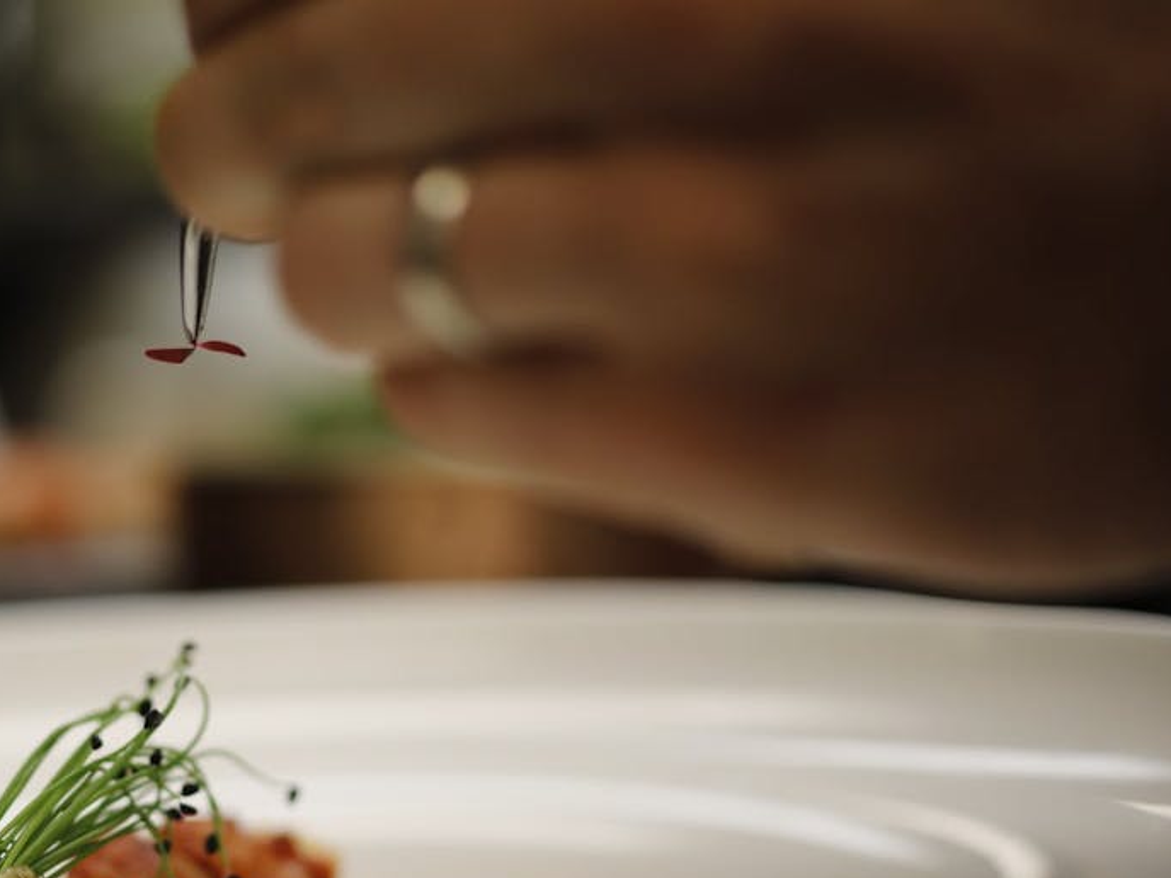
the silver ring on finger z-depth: 0.334 m.
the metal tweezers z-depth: 0.333 m.
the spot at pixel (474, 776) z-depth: 0.443 m.
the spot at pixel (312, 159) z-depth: 0.342 m.
